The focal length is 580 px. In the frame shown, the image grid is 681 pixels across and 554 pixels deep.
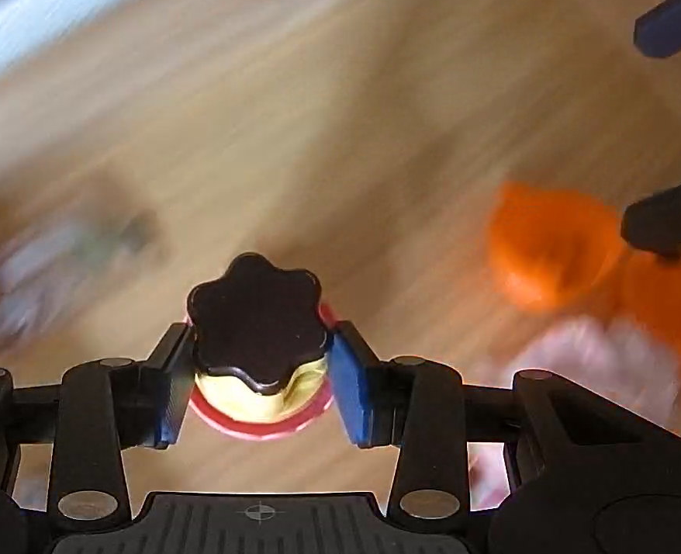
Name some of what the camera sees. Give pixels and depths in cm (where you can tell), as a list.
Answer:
- pudding toy [257, 368]: 12.7 cm
- drawer [333, 88]

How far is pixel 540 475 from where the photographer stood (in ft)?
0.227

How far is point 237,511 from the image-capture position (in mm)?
62

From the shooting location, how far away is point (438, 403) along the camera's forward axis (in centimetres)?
9.1

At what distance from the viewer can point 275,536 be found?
5.8cm

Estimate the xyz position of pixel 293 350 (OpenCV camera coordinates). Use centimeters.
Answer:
(-1.0, 1.6, 13.0)

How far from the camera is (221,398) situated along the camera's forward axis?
0.132 metres

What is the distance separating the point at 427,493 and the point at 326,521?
0.044 feet

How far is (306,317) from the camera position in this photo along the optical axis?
0.436 ft

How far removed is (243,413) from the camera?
134 mm

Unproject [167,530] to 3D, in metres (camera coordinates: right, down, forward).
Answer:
(-0.018, 0.028, 0.057)

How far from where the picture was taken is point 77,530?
0.184 feet
